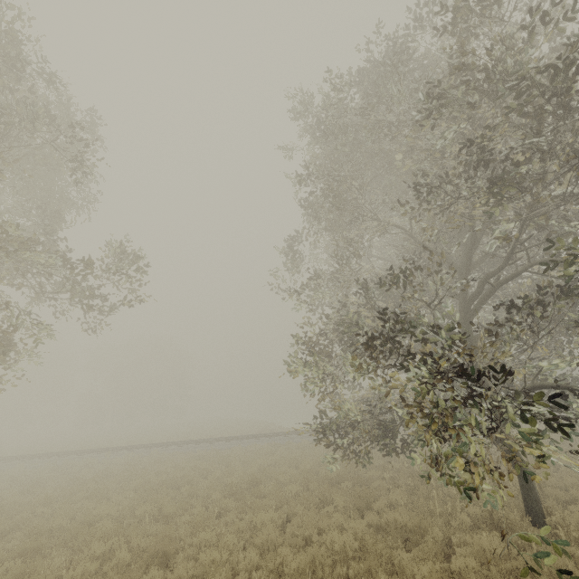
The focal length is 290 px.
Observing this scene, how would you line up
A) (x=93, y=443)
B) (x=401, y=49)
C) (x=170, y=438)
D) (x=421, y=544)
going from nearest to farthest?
(x=421, y=544)
(x=401, y=49)
(x=170, y=438)
(x=93, y=443)

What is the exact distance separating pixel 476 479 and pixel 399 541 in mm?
5099

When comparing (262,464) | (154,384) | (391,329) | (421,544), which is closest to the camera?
(391,329)

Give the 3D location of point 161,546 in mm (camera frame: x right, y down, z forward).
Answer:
(-3130, 6293, 7078)

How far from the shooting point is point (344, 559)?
21.7 ft

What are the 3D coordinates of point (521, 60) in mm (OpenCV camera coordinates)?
(4070, -4023, 5078)

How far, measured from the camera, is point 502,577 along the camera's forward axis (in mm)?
5363

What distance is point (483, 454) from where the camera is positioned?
391 cm

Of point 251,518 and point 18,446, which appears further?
point 18,446

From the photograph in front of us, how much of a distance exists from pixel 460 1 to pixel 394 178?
5773 millimetres

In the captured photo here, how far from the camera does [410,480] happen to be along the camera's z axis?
10.7 meters

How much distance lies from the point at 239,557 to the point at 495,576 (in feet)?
17.2

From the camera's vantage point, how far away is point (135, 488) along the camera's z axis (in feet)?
43.5

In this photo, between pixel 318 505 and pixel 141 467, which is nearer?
pixel 318 505

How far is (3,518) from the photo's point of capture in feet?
31.9

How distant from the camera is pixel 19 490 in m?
14.1

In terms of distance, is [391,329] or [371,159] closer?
[391,329]

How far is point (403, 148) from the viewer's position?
9.45 meters
